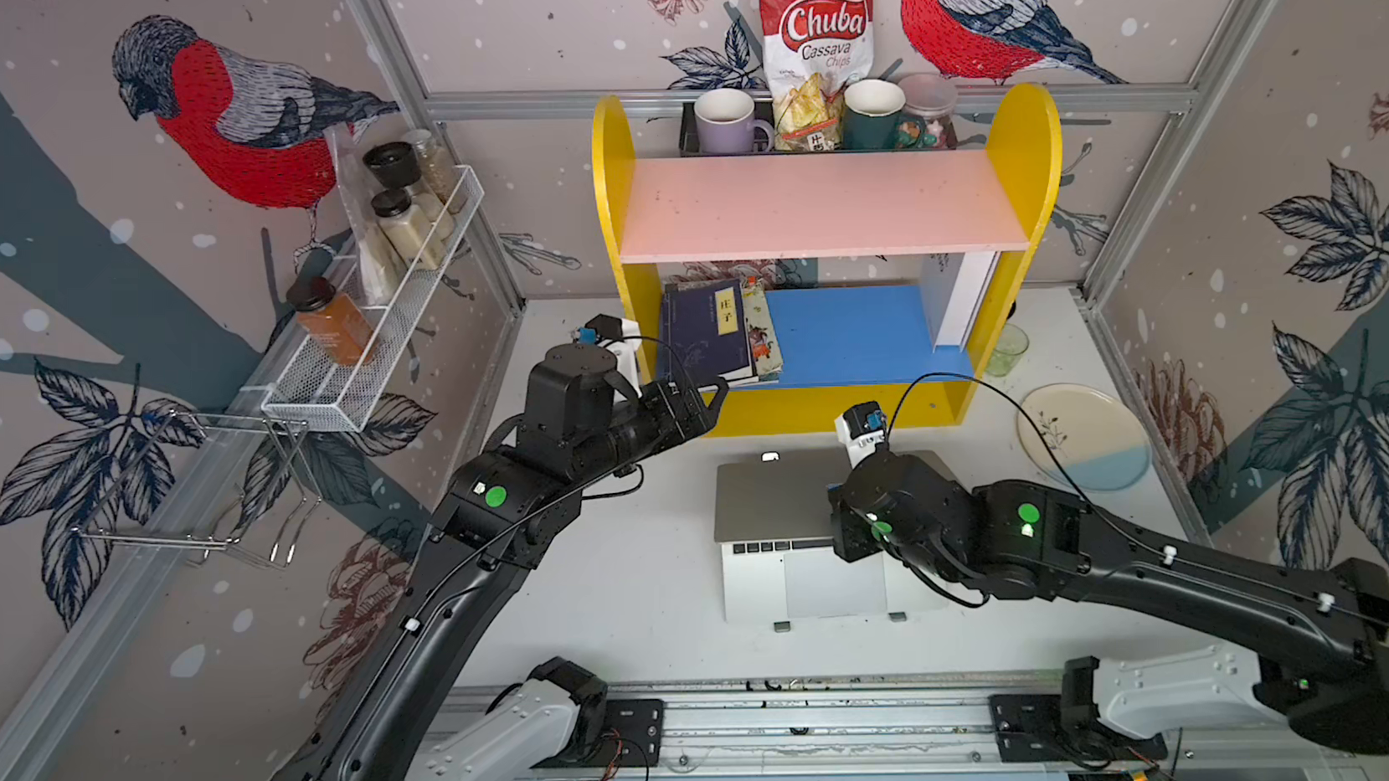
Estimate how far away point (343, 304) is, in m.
0.689
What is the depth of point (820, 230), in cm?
74.0
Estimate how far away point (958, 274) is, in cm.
83.0
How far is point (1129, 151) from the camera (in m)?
1.051
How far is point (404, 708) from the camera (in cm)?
39.1
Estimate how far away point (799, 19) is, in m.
0.784
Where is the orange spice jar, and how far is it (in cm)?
(329, 314), 66.4 cm
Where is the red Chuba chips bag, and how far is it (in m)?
(816, 20), 0.794 m
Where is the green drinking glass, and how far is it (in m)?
(1010, 344), 1.105 m
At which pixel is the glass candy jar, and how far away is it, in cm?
(930, 97), 85.8 cm
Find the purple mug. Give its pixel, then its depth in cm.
(727, 125), 82.6 cm
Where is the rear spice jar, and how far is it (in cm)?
(439, 168), 86.1 cm
